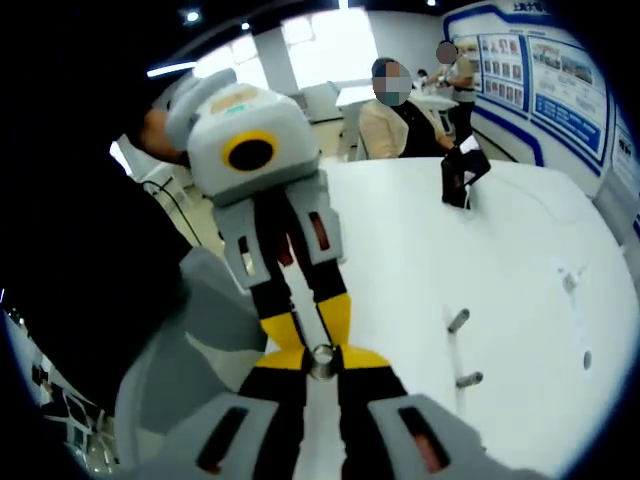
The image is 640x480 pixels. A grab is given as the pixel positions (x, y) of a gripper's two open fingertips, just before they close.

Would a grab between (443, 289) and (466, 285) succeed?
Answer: No

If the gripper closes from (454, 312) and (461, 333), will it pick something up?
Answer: Yes

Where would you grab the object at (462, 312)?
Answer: [[448, 314], [466, 331]]

